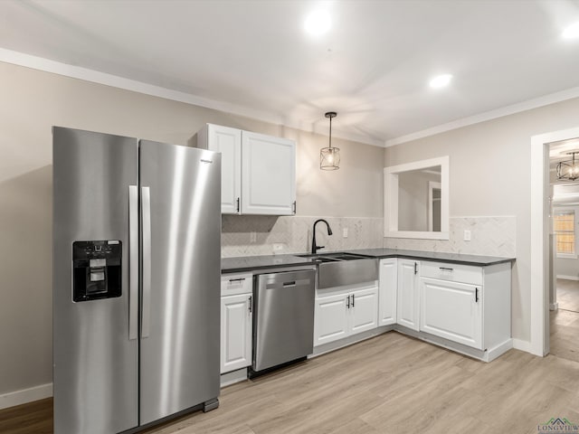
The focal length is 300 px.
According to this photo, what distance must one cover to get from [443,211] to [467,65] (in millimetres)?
1841

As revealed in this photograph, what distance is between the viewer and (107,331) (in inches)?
67.9

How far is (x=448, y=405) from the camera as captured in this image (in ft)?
6.99

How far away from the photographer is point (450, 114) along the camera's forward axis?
3422mm

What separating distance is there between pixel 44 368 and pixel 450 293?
11.6ft

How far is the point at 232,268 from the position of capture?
234cm

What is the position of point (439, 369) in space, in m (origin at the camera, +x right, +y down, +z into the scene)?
(1.33, 1.35, 2.66)

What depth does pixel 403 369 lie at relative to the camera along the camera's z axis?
105 inches

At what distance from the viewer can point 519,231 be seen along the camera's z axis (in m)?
3.07

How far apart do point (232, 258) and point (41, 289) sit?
1517mm

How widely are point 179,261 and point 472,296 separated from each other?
2629 mm

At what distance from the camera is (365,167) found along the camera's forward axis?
14.1 feet

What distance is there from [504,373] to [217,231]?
2690 millimetres

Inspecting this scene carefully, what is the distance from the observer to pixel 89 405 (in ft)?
5.49

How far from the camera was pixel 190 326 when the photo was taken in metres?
1.99

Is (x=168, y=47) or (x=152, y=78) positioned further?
(x=152, y=78)

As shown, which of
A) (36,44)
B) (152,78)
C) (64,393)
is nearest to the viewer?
(64,393)

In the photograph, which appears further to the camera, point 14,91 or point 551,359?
point 551,359

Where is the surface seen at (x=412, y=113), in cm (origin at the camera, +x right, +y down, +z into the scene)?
(138, -117, 339)

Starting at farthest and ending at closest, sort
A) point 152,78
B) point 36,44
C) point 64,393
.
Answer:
point 152,78, point 36,44, point 64,393

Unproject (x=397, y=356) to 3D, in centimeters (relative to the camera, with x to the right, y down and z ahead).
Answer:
(105, 136, 292)

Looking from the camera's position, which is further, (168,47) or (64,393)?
(168,47)

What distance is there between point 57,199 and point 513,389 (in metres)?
3.38
